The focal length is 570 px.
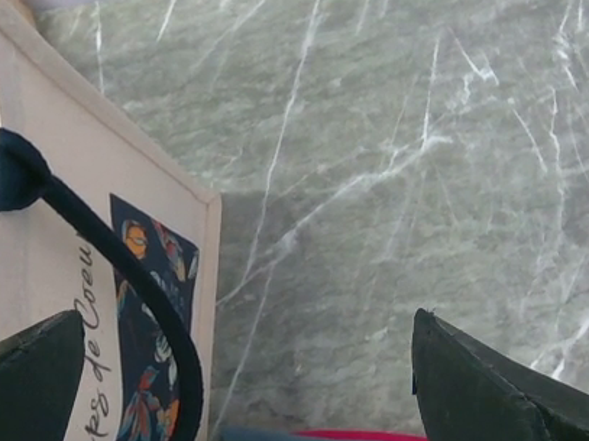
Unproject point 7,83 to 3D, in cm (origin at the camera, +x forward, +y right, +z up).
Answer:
(23.7, -12.1, 5.8)

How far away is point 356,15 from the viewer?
0.51m

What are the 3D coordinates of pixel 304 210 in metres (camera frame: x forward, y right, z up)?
(0.467, 0.008, 0.008)

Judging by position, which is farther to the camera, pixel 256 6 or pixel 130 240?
pixel 256 6

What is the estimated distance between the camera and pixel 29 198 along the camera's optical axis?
0.22 m

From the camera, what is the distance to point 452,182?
0.45 metres

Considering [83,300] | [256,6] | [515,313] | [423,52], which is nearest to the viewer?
[83,300]

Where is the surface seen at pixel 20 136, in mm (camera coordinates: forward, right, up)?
(224, -109, 34)

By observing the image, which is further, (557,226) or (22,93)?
(557,226)

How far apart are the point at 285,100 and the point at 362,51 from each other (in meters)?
0.08

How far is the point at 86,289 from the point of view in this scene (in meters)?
0.26

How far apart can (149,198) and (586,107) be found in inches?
13.08

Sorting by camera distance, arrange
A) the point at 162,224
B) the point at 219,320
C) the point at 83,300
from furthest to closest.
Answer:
the point at 219,320, the point at 162,224, the point at 83,300

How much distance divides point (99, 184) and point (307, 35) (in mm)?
286

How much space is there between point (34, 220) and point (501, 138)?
35.3 cm

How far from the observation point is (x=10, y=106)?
234mm

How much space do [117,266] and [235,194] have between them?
217 millimetres

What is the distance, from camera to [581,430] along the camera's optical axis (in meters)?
0.07

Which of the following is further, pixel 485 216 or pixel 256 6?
pixel 256 6

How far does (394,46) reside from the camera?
0.50 metres

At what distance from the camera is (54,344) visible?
12.6 cm

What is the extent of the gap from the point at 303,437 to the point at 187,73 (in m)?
0.34

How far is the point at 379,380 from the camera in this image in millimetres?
413
